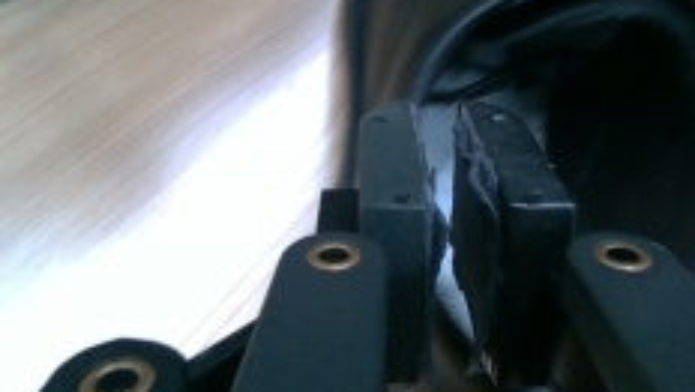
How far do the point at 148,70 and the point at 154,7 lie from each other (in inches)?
1.02

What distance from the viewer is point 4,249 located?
7.63 inches

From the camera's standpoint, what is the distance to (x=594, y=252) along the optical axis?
73mm

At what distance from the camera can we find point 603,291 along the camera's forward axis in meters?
0.067

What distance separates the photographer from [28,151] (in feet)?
0.671

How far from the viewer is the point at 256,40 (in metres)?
0.235

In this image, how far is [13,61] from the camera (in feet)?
0.698

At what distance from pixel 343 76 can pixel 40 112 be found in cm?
10.2

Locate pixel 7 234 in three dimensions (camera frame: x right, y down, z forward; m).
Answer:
(-0.100, 0.011, 0.195)

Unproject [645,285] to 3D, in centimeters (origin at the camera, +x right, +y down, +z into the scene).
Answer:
(3.1, 0.9, 6.8)

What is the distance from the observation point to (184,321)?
198 mm

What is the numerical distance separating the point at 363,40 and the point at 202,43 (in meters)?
0.058

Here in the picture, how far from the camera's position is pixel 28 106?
8.22 inches

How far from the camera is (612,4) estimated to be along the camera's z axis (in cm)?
14.5

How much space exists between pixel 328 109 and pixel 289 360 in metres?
0.178

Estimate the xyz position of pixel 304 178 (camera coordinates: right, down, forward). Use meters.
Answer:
(-0.014, -0.006, 0.221)
